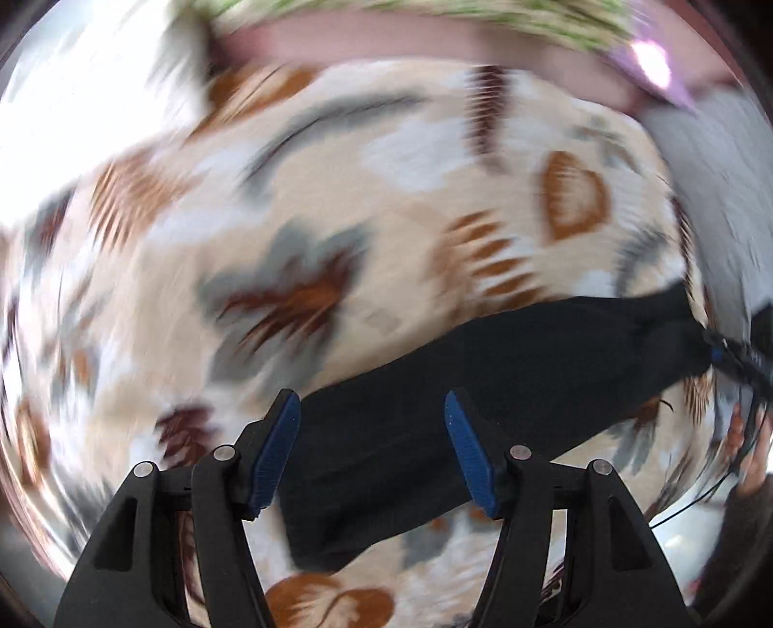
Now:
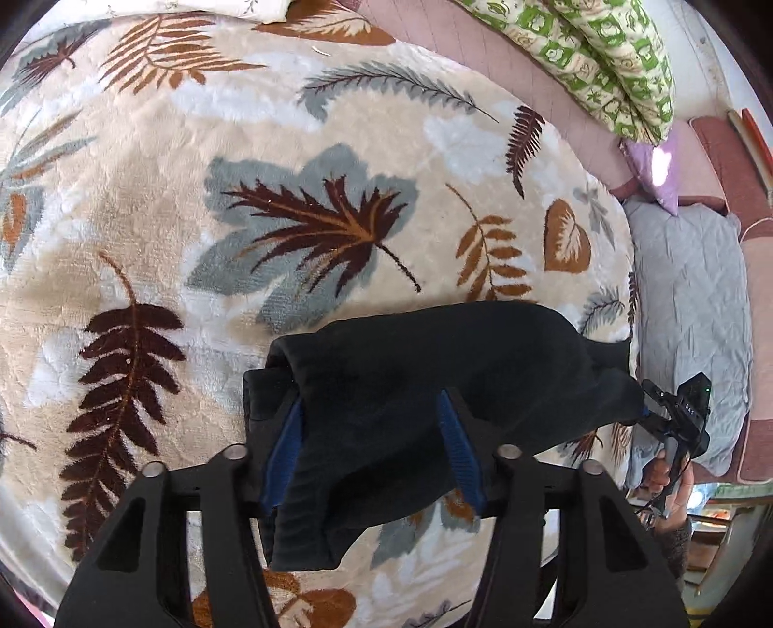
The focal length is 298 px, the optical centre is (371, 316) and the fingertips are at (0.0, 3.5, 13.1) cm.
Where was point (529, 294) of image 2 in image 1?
[532, 282]
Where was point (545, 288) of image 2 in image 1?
[553, 266]
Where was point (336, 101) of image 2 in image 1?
[276, 176]
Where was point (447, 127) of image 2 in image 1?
[391, 143]
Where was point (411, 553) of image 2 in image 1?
[442, 556]
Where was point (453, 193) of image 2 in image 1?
[411, 214]
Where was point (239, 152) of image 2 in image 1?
[211, 270]
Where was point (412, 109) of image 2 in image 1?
[349, 144]
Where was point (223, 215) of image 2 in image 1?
[215, 327]
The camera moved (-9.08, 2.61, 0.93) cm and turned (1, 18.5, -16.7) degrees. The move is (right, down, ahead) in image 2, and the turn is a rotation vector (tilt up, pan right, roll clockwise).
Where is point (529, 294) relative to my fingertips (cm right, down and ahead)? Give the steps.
Same point in image 1: (532, 282)
Lens distortion: noticeable, but triangulation still works here
Corrected for the turn = (532, 282) rotated by (-1, -18.5, 16.7) degrees = (426, 320)
Shift in x = 426 - 529 = -103 px
Pixels from centre = 426 - 371 = 55 px
Depth = (focal length · move right - pixels from centre · move ahead) / shift = (298 · (-9.08) - 55 · 0.93) / (-103) = (-2705.84 - 51.15) / (-103) = -2756.99 / (-103) = 26.8 cm
Right of the camera ≈ 15.8 cm
Down from the camera ≈ -2.2 cm
From the fingertips = (right, down, depth) - fingertips = (15.8, -2.2, 26.8) - (0.0, 3.5, 13.1) = (15.8, -5.7, 13.7) cm
Between the fingers? no
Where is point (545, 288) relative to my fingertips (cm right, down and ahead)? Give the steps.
Same point in image 1: (553, 266)
Lens distortion: noticeable, but triangulation still works here
Corrected for the turn = (553, 266) rotated by (-1, -18.5, 16.7) degrees = (445, 312)
Shift in x = 445 - 545 = -100 px
Pixels from centre = 445 - 371 = 74 px
Depth = (focal length · move right - pixels from centre · move ahead) / shift = (298 · (-9.08) - 74 · 0.93) / (-100) = (-2705.84 - 68.82) / (-100) = -2774.66 / (-100) = 27.7 cm
Right of the camera ≈ 18.4 cm
Down from the camera ≈ -3.1 cm
From the fingertips = (right, down, depth) - fingertips = (18.4, -3.1, 27.7) - (0.0, 3.5, 13.1) = (18.4, -6.6, 14.6) cm
Between the fingers? no
